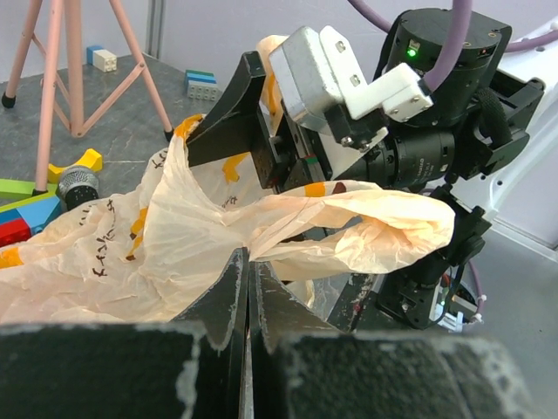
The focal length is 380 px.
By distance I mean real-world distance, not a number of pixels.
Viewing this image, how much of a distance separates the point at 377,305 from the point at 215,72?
0.678m

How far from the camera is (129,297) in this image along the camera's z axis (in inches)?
7.82

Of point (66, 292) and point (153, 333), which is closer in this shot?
point (153, 333)

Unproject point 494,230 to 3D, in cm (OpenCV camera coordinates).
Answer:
(41.6, 4.0, 75.4)

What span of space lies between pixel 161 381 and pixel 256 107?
24.1 cm

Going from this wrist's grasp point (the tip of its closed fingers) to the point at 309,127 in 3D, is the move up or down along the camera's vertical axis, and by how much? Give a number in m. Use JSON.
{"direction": "up", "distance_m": 0.059}

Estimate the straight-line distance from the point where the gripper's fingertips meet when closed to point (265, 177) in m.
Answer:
0.142

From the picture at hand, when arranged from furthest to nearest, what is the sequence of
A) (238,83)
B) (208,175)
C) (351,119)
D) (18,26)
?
(18,26) > (208,175) > (238,83) > (351,119)

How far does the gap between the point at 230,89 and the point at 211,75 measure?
25.97 inches

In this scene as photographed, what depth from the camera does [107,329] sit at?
33 mm

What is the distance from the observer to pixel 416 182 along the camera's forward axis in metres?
0.267

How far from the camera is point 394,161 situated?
0.245m

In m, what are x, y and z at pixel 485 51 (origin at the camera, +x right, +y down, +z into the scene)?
(0.109, -0.083, 0.206)

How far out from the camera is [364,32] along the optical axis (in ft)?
2.404

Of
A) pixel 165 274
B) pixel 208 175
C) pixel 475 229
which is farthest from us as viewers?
pixel 475 229

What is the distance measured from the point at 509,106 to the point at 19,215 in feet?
1.610

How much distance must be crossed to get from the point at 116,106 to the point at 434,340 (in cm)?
77.3

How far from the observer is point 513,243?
2.430ft

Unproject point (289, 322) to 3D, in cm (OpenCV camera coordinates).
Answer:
(0.2, 2.4, 7.9)

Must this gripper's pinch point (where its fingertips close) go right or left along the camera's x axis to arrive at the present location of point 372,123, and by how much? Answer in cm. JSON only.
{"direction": "right", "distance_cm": 5.4}

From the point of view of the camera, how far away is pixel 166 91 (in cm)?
80.6

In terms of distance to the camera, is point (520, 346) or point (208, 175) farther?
point (520, 346)

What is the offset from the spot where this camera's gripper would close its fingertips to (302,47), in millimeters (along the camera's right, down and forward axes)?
(22, -93, 25)

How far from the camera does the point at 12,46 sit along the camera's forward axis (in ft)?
2.133

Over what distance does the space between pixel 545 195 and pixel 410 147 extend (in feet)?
2.071

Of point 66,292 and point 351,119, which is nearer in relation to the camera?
point 351,119

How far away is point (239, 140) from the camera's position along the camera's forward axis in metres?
0.284
